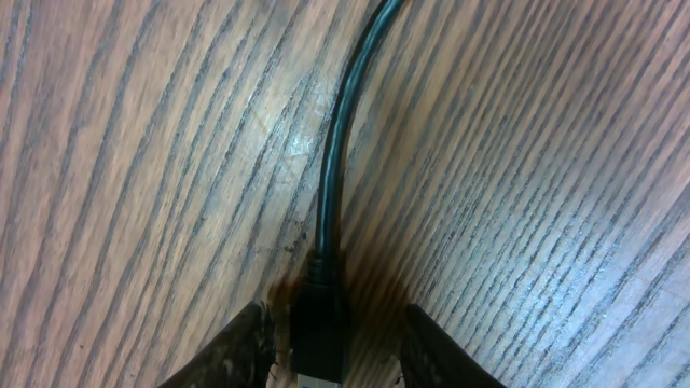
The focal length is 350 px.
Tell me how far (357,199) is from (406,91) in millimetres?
31

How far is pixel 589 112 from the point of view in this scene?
0.278 feet

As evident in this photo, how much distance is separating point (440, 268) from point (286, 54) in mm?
71

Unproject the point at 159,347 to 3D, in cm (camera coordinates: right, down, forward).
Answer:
(-6.0, 5.1, 11.3)

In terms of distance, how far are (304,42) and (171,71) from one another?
38mm

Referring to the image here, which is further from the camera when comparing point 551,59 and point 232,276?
point 232,276

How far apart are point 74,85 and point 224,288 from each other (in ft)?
0.238

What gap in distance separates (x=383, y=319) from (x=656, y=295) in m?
0.072

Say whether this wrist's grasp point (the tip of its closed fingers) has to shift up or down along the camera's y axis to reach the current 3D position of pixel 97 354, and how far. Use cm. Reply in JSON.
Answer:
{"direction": "down", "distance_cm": 2.0}

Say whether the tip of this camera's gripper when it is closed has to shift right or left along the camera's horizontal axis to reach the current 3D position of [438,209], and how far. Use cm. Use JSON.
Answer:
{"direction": "right", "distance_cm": 2.6}

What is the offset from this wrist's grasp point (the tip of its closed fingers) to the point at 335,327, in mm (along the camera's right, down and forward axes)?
(-2, 3, 3)

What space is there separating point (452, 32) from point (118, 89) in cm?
9.2

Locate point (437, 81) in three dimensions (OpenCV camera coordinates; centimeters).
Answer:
(2.4, -2.8, 8.8)

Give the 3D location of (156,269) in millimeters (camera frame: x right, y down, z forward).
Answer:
(-57, 24, 107)

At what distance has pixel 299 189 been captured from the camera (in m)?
0.097

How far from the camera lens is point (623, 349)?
9.5 cm

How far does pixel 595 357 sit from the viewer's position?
0.096 meters

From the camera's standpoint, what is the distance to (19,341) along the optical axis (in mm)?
119

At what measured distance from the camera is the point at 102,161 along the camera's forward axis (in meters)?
0.103

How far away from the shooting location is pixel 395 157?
9.2cm

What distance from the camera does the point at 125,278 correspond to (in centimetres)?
10.9

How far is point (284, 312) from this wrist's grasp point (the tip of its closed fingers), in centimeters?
2.0

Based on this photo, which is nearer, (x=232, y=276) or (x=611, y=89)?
(x=611, y=89)

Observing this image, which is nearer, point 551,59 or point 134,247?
point 551,59

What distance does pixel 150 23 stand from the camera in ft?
0.306
